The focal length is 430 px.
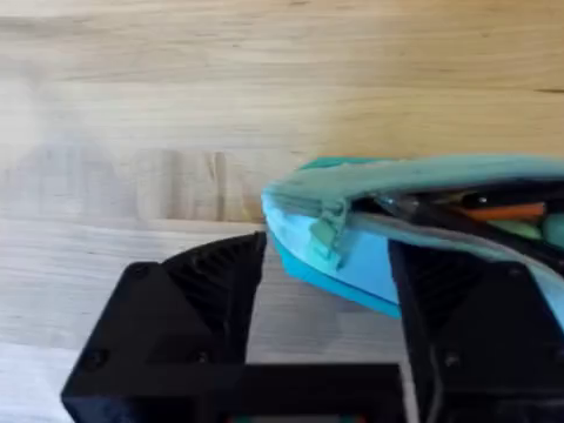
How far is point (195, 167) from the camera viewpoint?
290 millimetres

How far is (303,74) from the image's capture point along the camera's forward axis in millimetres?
278

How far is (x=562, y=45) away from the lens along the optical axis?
24.6cm

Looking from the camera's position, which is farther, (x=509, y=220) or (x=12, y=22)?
(x=12, y=22)

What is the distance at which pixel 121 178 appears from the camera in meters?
0.301

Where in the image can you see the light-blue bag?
(341,264)

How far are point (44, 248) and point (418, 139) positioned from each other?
10.26 inches

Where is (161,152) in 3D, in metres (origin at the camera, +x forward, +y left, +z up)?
(0.296, 0.080, 0.040)

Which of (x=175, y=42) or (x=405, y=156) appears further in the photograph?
(x=175, y=42)

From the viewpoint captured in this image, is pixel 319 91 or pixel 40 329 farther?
pixel 40 329

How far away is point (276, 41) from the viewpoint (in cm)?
28.3

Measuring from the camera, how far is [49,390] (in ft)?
0.997

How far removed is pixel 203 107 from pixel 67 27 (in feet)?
0.386

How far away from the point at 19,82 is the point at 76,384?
283 millimetres

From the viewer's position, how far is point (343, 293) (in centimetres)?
25.0

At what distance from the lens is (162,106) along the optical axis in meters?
0.297

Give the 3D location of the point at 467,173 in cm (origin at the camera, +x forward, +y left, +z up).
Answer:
(18.7, -8.4, 1.7)

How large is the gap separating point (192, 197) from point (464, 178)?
17.5 centimetres
